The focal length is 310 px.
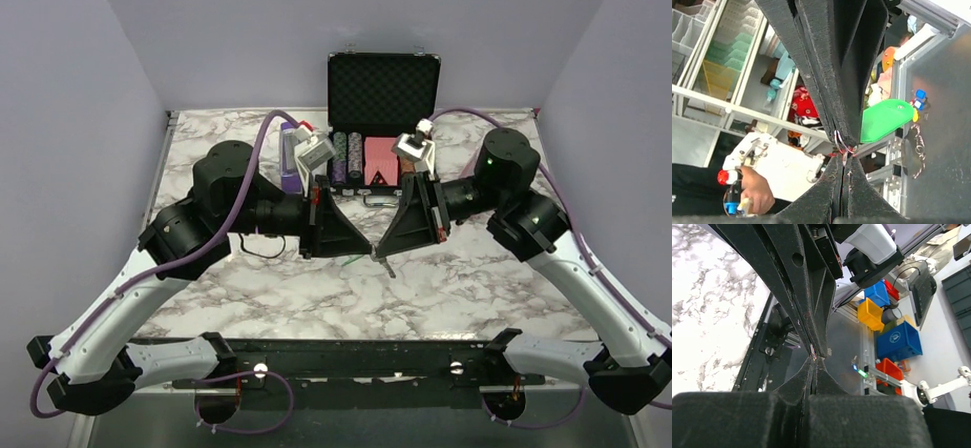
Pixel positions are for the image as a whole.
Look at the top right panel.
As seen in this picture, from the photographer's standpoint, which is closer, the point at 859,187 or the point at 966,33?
the point at 859,187

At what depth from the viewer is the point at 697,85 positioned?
2.011 m

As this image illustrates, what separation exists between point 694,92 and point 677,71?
314 mm

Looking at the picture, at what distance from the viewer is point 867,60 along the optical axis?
15.9cm

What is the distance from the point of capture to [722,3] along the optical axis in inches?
90.00

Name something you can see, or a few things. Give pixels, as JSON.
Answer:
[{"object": "keyring", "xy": [887, 120]}]

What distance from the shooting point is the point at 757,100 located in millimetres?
2439

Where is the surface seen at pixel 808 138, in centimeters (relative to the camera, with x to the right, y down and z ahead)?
(-9.2, 18.6, 220.5)

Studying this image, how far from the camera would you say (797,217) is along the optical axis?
75 mm

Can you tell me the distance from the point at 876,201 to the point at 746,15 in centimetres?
255.7

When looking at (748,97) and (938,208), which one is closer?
(938,208)

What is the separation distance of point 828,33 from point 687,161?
2.458 meters

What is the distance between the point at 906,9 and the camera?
30.51 inches

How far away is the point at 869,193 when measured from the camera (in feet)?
0.302

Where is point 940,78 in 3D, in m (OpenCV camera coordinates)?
(0.321, -0.092, 0.797)

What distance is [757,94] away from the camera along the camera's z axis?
2.456 meters

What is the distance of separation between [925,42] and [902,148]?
33.8 cm

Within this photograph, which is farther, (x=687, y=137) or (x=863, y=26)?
(x=687, y=137)
